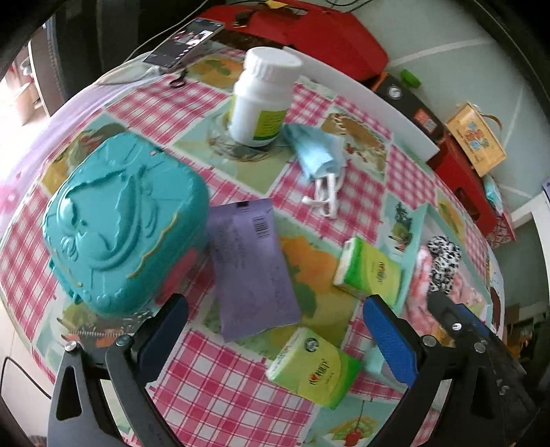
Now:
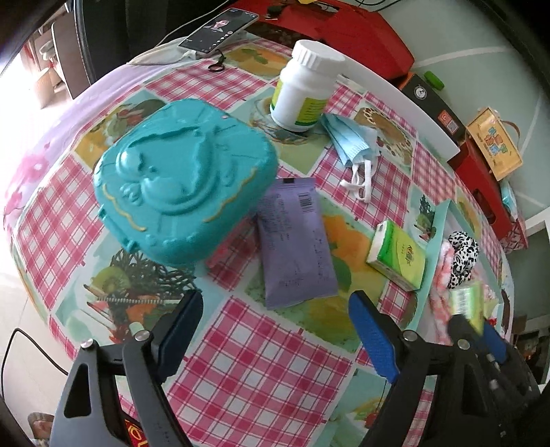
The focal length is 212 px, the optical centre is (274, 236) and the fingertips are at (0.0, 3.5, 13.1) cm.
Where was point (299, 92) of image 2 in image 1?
[254, 105]
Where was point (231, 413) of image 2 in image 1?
[202, 438]
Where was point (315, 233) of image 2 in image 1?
[272, 260]
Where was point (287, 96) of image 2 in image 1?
[242, 111]
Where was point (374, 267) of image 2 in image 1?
[342, 289]
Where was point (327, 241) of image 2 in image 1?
[286, 267]
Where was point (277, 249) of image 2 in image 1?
[231, 280]
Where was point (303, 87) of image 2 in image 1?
[258, 100]
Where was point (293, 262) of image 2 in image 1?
[248, 293]
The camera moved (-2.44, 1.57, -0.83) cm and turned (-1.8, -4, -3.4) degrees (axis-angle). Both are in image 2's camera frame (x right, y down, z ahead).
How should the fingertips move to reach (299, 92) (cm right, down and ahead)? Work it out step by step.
Match in image 1: (254, 105)
Lens distortion: too large to triangulate
Estimated depth ≈ 16.6 cm
Right of the camera ≈ 2.4 cm
Down from the camera ≈ -13.7 cm
Offset = (right, down, depth) - fingertips = (2.4, -13.7, 16.6) - (0.0, 3.5, 13.1) = (2.4, -17.2, 3.5) cm
Between the fingers? no
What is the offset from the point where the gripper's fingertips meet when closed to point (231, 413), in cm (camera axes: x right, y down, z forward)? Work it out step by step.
Match in image 1: (202, 438)
Lens distortion: too large to triangulate
Estimated depth ≈ 11.3 cm
Right of the camera ≈ -3.2 cm
Down from the camera ≈ 13.0 cm
Offset = (right, down, depth) - fingertips = (-3.2, 13.0, 11.3) - (0.0, 3.5, 13.1) = (-3.2, 9.5, -1.8) cm
Between the fingers? no
